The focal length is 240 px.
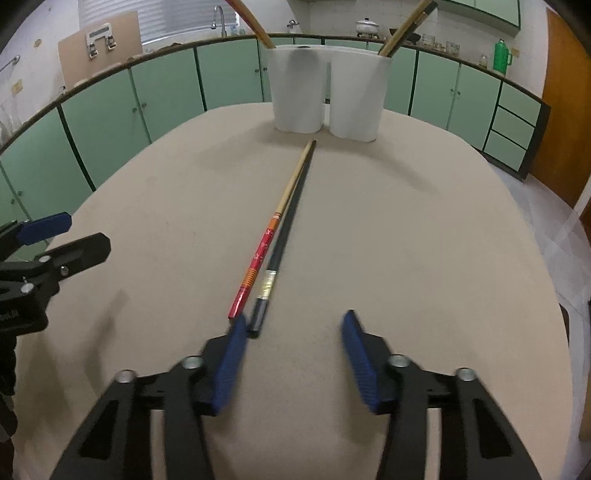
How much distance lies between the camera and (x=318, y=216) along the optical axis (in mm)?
183

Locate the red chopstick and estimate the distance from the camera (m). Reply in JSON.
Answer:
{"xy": [262, 248], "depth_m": 0.157}

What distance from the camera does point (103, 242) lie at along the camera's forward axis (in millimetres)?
109

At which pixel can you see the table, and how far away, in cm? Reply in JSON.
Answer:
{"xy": [429, 231], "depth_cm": 16.9}

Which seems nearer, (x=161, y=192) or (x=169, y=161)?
(x=161, y=192)

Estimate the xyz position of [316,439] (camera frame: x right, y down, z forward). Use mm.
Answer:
(10, 91, 80)

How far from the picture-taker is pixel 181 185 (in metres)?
0.229

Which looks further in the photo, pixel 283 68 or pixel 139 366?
pixel 283 68

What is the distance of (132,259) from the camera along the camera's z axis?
0.523 ft

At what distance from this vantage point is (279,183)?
21.7 centimetres

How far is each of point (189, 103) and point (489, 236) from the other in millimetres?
1621

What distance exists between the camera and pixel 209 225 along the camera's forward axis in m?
0.181

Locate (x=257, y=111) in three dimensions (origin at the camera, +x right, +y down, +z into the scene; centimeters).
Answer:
(-6.8, -23.6, 38.6)

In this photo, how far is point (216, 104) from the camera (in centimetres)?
138.6

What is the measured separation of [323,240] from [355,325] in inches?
2.96

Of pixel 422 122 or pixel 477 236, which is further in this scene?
pixel 422 122

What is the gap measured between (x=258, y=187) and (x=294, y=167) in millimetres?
48

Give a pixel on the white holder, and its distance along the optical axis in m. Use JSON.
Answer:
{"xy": [354, 95], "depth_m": 0.241}

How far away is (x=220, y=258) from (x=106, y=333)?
10.1cm

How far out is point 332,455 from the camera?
0.073 meters
